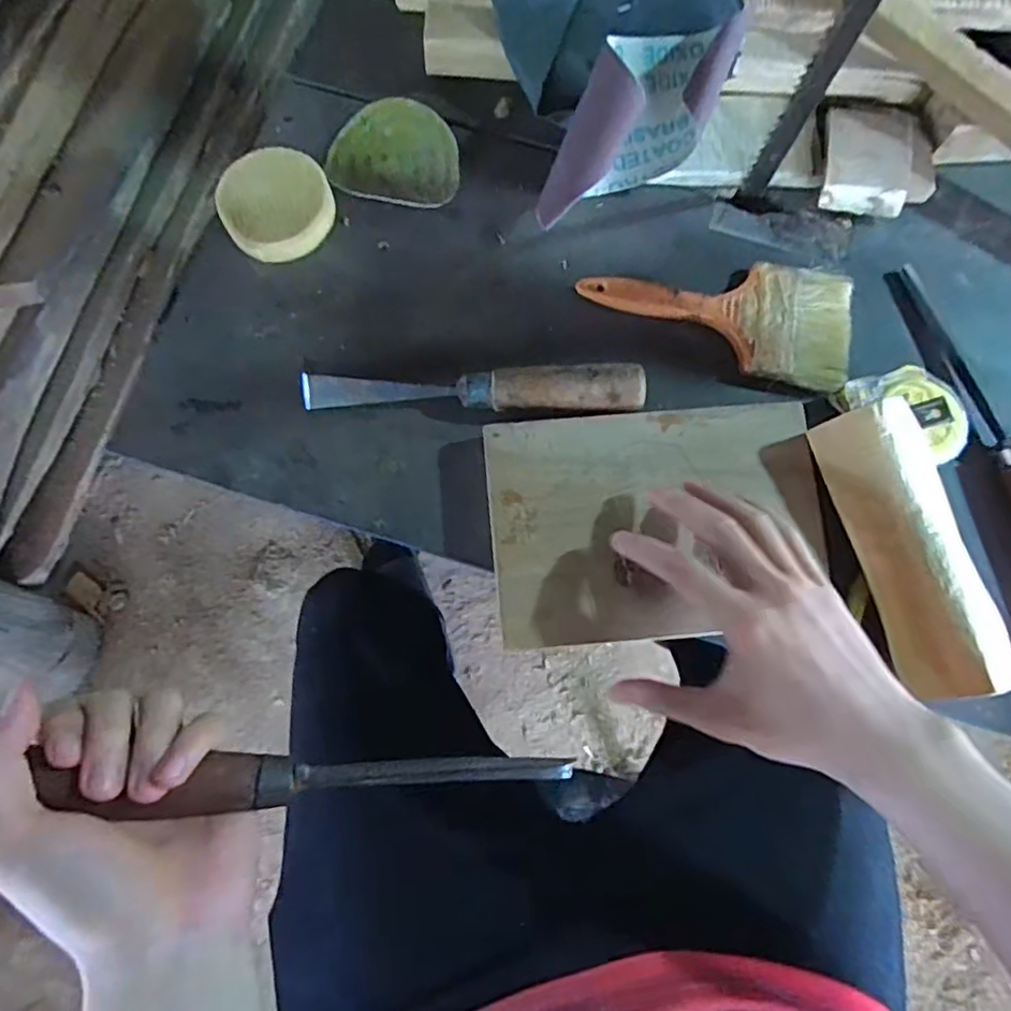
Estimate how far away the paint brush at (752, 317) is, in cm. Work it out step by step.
Opposite edges: (576, 282), (852, 336)
Physical size across the line of sight ≈ 19.8 cm
Size in the image = √((852 − 576)² + (336 − 282)²) = 281 px
Focal length ≈ 650 px
Depth = focal length × physical size / size in the image = 650 × 19.8 / 281 = 45.8 cm
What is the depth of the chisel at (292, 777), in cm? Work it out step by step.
Opposite edges: (27, 763), (571, 777)
Physical size across the line of sight ≈ 24.6 cm
Size in the image = √((571 − 27)² + (777 − 763)²) = 544 px
Depth = focal length × physical size / size in the image = 650 × 24.6 / 544 = 29.4 cm
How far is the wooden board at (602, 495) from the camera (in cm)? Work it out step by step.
Opposite edges: (491, 539), (820, 511)
Physical size across the line of sight ≈ 20.6 cm
Size in the image = √((820 − 491)² + (539 − 511)²) = 330 px
Depth = focal length × physical size / size in the image = 650 × 20.6 / 330 = 40.6 cm
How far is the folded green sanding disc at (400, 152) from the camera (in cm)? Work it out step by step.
Opposite edges: (326, 154), (459, 154)
Physical size across the line of sight ≈ 10.0 cm
Size in the image = 459 − 326 = 133 px
Depth = focal length × physical size / size in the image = 650 × 10.0 / 133 = 48.9 cm
